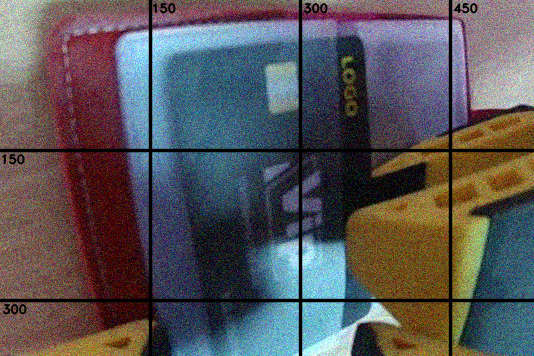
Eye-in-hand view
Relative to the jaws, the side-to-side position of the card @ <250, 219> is 3 millimetres left.
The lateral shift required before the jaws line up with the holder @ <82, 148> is 36 millimetres left.
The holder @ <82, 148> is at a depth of 78 millimetres.
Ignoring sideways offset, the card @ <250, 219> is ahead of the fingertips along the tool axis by 20 millimetres.
